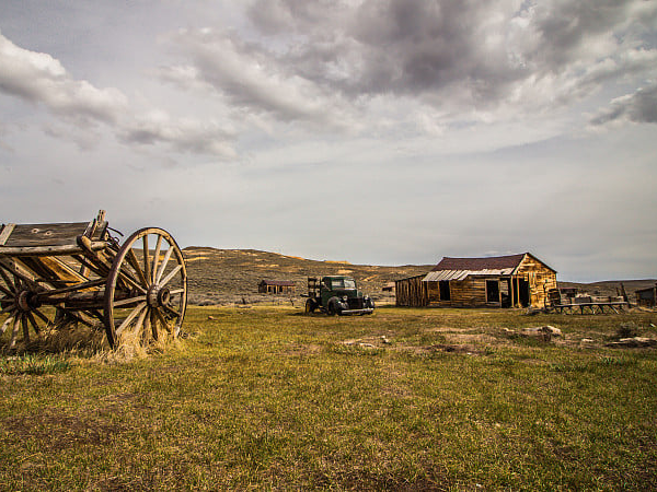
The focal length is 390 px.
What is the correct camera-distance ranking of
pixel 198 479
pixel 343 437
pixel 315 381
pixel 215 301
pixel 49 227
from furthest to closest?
pixel 215 301 → pixel 49 227 → pixel 315 381 → pixel 343 437 → pixel 198 479

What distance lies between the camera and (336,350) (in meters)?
9.91

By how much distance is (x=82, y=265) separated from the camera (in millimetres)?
10645

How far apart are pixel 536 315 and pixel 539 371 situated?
17.2 meters

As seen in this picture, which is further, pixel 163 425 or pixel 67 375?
pixel 67 375

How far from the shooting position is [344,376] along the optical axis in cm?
708

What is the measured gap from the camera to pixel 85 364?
305 inches

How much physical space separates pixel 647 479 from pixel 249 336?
34.1 ft

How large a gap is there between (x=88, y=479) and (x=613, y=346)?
476 inches

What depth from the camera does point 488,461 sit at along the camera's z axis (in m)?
3.90

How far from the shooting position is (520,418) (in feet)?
16.7

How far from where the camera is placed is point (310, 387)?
20.8 feet

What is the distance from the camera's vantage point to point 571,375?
7.36m

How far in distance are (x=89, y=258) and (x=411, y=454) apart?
7.60 metres

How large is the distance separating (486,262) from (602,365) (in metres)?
29.0

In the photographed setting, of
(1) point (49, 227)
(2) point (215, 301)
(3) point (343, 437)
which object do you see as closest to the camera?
(3) point (343, 437)

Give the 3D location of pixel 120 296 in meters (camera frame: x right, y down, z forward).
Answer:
(-5.14, 1.28, 9.41)

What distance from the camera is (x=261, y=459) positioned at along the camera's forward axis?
12.4 feet

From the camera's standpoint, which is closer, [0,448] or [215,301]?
[0,448]

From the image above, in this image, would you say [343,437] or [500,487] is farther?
[343,437]

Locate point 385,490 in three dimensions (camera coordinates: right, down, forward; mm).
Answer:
(480, 2082, 3340)

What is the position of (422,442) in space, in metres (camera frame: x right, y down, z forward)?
(1.00, 2.14, 4.29)

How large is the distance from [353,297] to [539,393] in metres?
17.3
